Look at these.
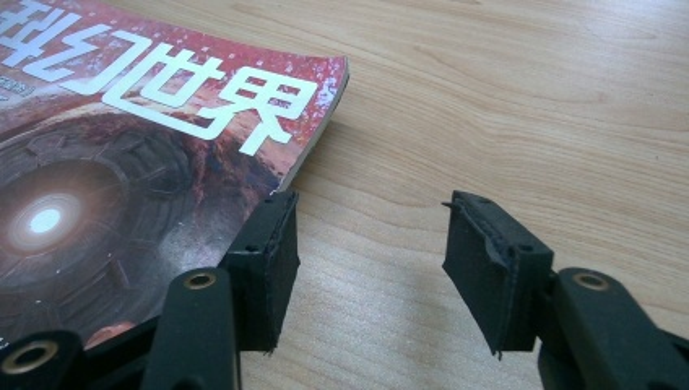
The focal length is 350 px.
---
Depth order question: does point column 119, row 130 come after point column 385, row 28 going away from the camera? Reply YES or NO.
NO
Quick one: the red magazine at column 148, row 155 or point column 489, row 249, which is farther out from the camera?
the red magazine at column 148, row 155
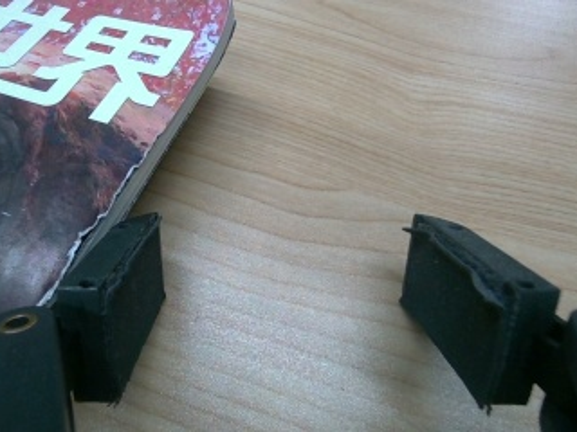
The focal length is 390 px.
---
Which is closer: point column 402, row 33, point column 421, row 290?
point column 421, row 290
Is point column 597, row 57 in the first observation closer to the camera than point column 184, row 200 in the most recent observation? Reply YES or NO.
NO
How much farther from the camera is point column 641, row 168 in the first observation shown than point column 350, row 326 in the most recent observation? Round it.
2 inches
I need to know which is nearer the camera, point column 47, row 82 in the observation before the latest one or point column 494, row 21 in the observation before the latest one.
point column 47, row 82 in the observation before the latest one
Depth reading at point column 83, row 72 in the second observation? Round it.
4 inches
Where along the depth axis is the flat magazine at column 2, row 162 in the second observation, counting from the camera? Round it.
4 inches
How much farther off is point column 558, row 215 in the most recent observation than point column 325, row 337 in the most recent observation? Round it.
1 inch
